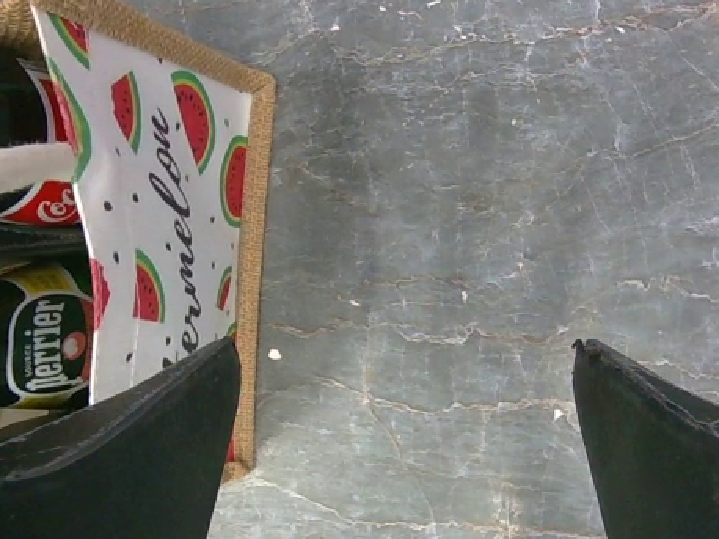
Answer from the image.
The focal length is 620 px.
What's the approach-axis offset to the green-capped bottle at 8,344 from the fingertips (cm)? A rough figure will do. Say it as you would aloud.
Four centimetres.
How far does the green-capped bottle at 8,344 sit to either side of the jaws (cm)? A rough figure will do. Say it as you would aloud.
Fourteen centimetres to the left.
